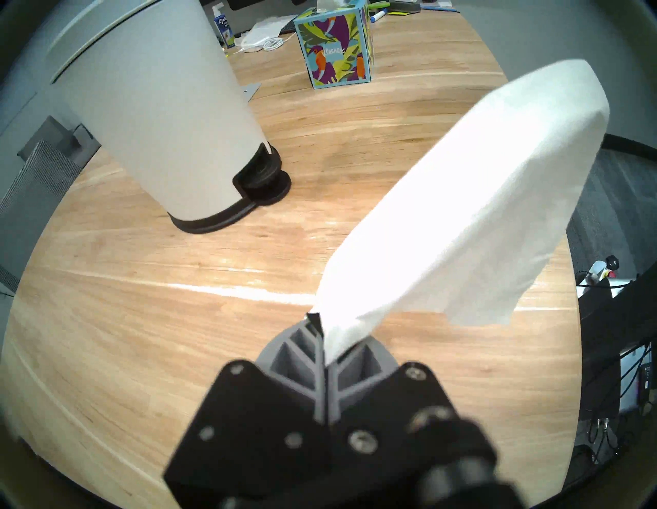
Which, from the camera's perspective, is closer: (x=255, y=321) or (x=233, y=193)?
(x=255, y=321)

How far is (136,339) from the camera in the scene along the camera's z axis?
254 millimetres

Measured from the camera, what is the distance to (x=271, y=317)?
23.2 cm

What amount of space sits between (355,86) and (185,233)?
0.387m

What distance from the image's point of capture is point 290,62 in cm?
59.1

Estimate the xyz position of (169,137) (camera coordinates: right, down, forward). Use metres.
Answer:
(-0.149, -0.109, 0.215)

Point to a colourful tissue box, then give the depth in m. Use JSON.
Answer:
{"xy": [333, 50], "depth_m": 0.390}

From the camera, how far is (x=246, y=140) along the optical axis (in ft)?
0.905

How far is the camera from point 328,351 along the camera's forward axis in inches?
3.57

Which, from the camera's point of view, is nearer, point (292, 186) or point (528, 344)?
point (528, 344)

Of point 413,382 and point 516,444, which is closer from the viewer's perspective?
point 413,382

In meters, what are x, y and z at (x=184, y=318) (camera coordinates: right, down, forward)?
(-0.152, 0.070, 0.254)

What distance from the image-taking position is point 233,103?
249 mm

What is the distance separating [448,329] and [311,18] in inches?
19.13

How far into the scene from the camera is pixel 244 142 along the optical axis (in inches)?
10.83

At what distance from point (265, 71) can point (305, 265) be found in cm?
60.8

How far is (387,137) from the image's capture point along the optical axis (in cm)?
33.0

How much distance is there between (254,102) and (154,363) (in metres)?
0.509
